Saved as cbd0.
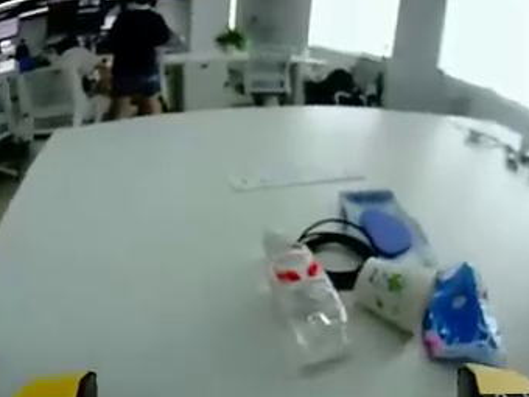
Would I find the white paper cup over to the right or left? right
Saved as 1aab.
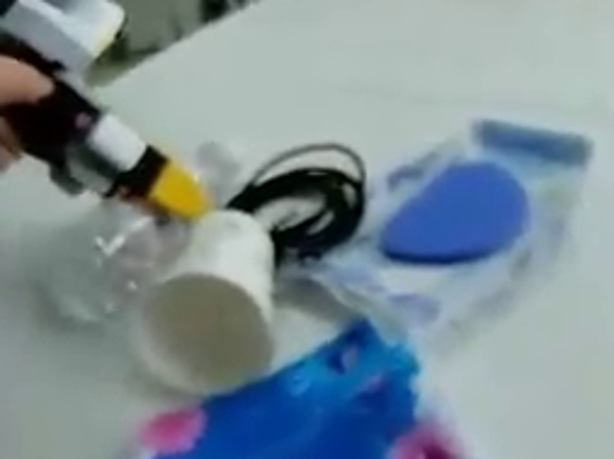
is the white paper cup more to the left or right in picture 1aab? left
